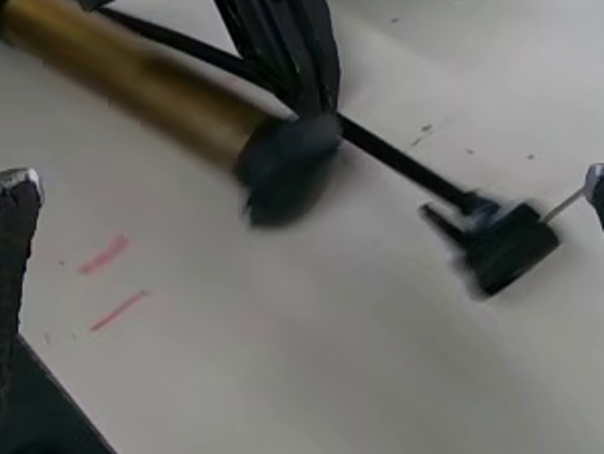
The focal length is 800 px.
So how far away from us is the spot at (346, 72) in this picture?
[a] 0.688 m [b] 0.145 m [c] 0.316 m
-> c
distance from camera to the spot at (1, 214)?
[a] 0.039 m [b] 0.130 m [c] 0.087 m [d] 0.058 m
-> c
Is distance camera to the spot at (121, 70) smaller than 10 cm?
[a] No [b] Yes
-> a
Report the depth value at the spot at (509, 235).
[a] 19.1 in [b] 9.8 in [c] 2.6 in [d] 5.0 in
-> b
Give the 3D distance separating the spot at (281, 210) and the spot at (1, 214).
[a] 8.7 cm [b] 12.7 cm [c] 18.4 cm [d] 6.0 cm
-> c
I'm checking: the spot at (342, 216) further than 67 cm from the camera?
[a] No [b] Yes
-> a
